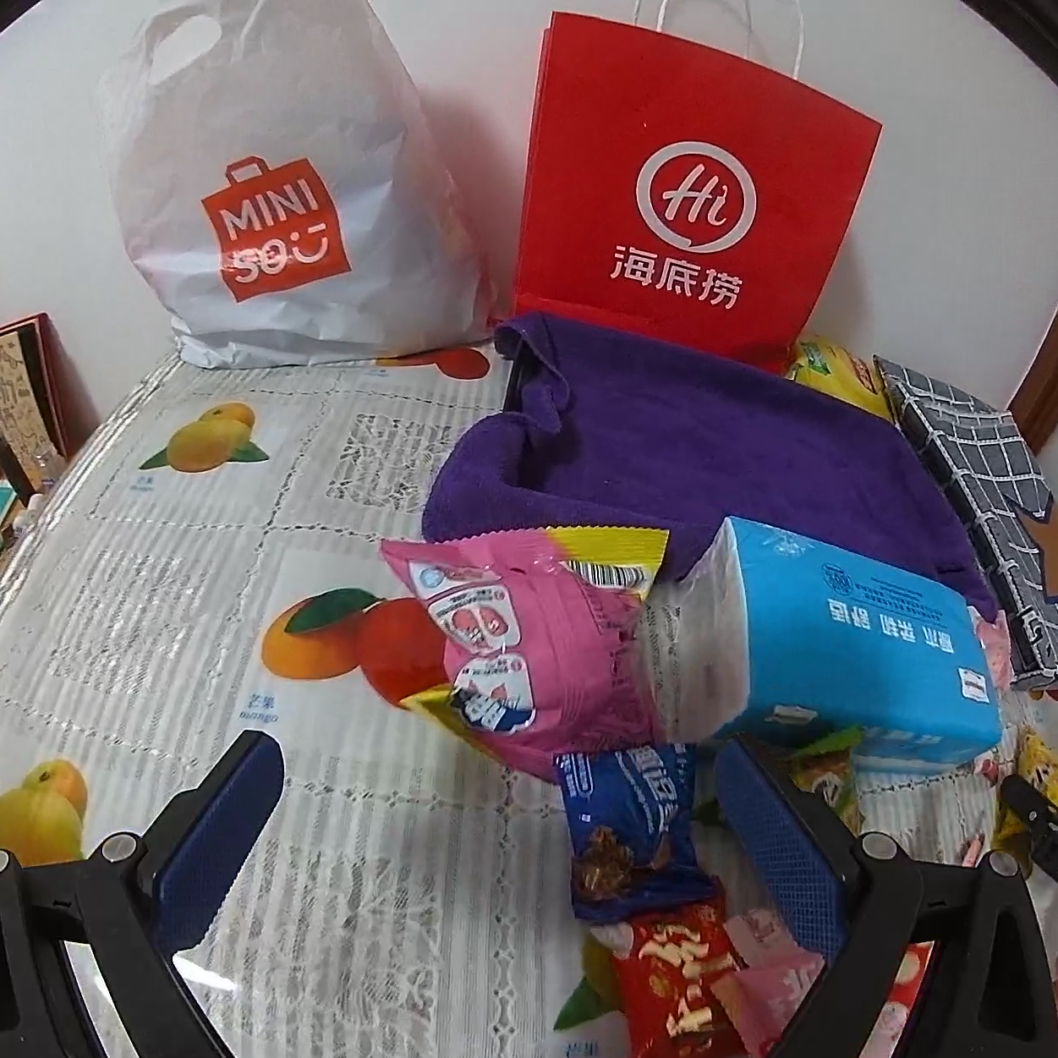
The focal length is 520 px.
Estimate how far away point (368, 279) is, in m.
0.278
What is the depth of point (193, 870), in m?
0.065
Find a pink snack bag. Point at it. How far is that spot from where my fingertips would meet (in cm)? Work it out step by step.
Where the fingertips would meet: pixel (497, 723), depth ≈ 13.1 cm
Pink snack bag: pixel (539, 655), depth ≈ 14.6 cm
Forward = object depth - fingertip depth = 14.6 - 13.1 = 1.5 cm
Right of the fingertips ≈ 1.2 cm
Down from the fingertips ≈ -1.6 cm
Straight-line distance = √(forward² + right² + down²) = √(1.5² + 1.2² + (-1.6)²) = 2.5 cm
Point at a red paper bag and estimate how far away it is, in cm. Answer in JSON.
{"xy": [694, 184], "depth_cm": 24.4}
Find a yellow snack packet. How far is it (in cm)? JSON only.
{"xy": [821, 364], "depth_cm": 35.3}
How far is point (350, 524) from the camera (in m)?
0.241
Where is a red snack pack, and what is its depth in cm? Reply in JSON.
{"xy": [666, 956], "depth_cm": 12.3}
